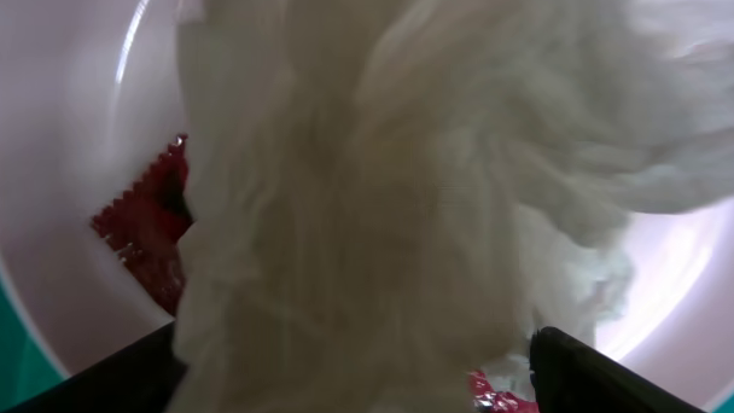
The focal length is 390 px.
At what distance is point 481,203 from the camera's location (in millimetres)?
97

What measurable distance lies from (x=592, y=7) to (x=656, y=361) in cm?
10.1

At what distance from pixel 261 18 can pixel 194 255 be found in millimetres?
55

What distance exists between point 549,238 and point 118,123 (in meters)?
0.109

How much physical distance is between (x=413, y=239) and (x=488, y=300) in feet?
0.080

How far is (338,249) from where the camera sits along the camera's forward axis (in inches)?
3.56

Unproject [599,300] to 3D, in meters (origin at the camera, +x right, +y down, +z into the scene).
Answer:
(0.066, 0.027, 0.111)

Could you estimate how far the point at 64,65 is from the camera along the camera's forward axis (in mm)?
78

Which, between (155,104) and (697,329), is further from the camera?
(697,329)

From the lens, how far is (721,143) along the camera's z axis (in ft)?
0.327

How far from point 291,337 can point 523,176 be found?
0.224 ft

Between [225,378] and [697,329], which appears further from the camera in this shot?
[697,329]

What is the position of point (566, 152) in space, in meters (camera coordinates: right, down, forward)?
(0.051, -0.014, 0.100)

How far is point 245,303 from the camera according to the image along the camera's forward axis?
86 mm

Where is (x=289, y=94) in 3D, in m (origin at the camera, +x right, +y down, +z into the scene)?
(-0.017, -0.025, 0.088)

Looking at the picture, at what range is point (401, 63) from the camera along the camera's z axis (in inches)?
3.50

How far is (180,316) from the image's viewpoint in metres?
0.087

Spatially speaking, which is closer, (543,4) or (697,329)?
(543,4)

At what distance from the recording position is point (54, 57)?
76mm

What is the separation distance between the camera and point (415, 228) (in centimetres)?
9.4
